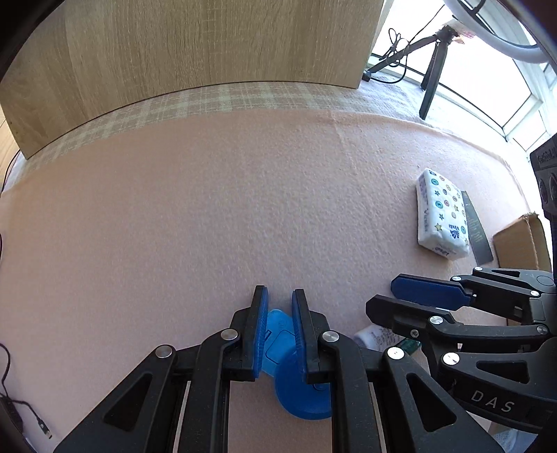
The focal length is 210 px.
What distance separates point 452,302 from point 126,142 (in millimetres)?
294

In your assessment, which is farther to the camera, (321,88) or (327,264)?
(321,88)

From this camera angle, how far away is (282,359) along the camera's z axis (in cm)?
9.7

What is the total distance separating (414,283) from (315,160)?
0.121 meters

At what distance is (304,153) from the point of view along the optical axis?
17.0 cm

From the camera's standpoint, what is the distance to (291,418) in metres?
0.098

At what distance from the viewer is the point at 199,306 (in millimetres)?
117

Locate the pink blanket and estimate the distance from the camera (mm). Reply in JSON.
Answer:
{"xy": [174, 227], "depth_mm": 133}

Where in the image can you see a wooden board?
(209, 52)

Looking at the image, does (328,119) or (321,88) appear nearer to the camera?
(328,119)

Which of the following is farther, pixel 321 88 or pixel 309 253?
pixel 321 88

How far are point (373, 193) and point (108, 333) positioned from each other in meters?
0.227

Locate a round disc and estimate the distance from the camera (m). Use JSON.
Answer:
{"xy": [290, 390], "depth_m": 0.084}

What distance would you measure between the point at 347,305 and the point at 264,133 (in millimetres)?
154

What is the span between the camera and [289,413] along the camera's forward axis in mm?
100

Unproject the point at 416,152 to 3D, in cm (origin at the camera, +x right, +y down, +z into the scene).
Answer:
(16.1, -10.1, 20.1)

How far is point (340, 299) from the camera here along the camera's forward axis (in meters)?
0.130

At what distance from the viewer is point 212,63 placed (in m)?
0.178

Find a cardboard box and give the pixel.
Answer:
(519, 244)

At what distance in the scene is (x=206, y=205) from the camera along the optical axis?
14.1 centimetres

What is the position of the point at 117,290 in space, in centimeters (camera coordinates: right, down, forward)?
(-10.9, 3.5, 11.1)

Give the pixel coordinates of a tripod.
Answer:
(430, 80)
